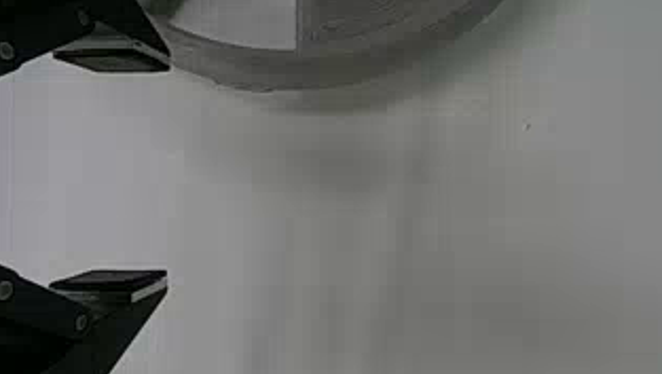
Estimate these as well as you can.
depth of the spot at column 597, row 201

24.8 cm

What's the distance to the spot at column 430, row 17 from the camera position?

20.4 cm

I'd like to know the distance between the spot at column 72, row 263 and the spot at column 572, row 178.

28.4 cm

